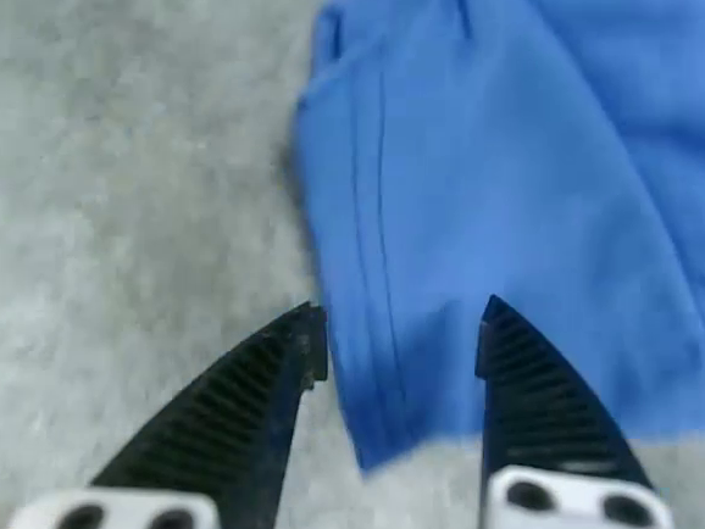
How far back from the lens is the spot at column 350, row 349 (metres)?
0.149
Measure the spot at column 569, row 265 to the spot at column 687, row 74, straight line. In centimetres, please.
5.0
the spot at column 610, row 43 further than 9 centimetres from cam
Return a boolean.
True
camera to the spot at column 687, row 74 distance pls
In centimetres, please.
11.8
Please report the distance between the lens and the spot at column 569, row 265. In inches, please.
5.5
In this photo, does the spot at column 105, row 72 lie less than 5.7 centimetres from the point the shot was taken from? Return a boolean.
False
